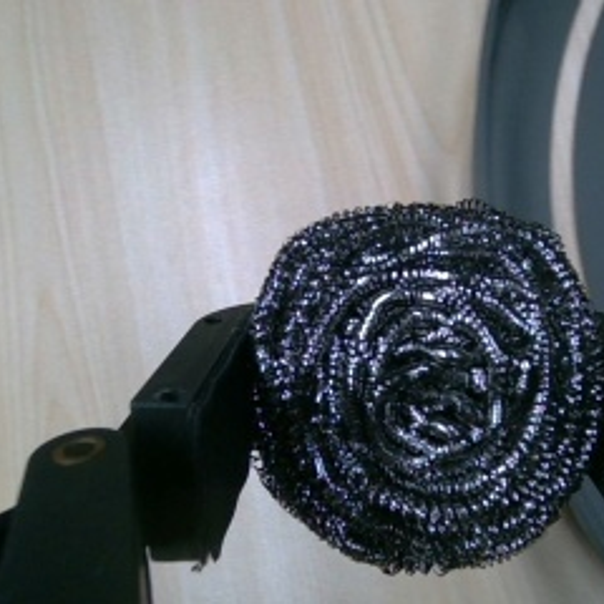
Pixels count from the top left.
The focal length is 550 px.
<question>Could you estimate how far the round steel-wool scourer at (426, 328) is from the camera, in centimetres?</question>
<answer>The camera is 7.3 centimetres from the round steel-wool scourer at (426, 328).</answer>
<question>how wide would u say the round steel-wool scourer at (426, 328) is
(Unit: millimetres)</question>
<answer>I'd say 48 millimetres.</answer>
